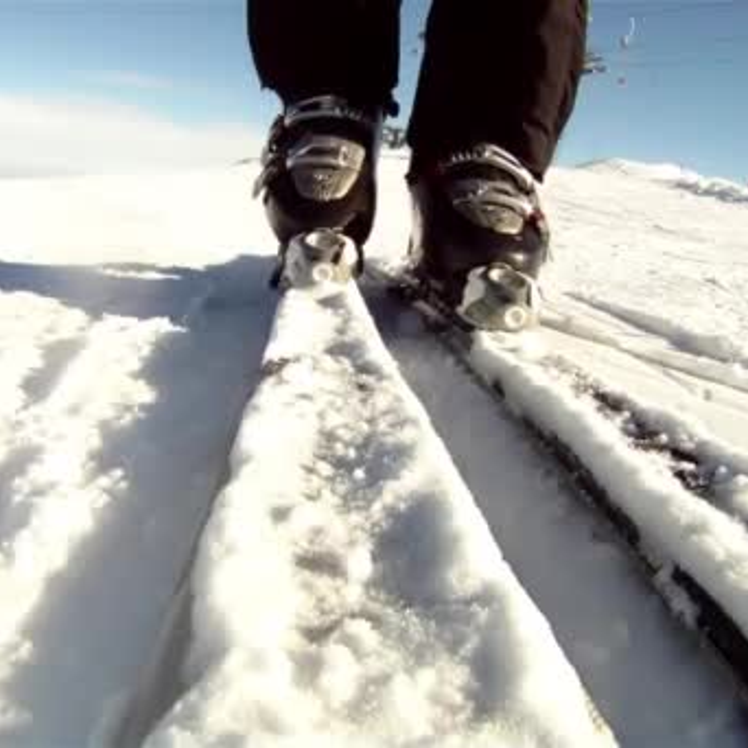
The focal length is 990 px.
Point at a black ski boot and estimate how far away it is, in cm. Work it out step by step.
Position in the image: (320, 189)
Opposite edges: (311, 281), (326, 97)
Apparent size = √((326 − 311)² + (281 − 97)²) = 185 px
Real size ≈ 23.0 cm
Depth = focal length × real size ÷ apparent size = 990 × 23.0 ÷ 185 = 123.1 cm
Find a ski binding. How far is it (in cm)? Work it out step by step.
Position in the image: (316, 261)
Opposite edges: (274, 272), (359, 250)
Apparent size = √((359 − 274)² + (272 − 250)²) = 88 px
Real size ≈ 10.5 cm
Depth = focal length × real size ÷ apparent size = 990 × 10.5 ÷ 88 = 118.1 cm
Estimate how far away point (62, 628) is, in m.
0.570
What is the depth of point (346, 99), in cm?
127.8
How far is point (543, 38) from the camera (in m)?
1.148
